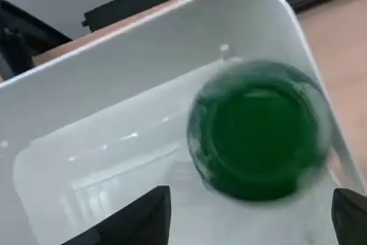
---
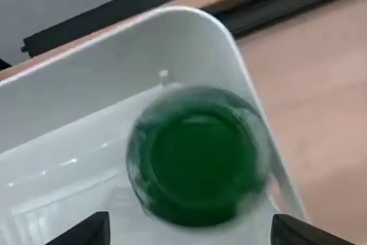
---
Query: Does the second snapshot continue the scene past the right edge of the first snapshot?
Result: yes
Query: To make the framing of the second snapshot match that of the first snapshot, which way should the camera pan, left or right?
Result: left
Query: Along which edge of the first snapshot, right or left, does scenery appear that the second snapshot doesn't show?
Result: left
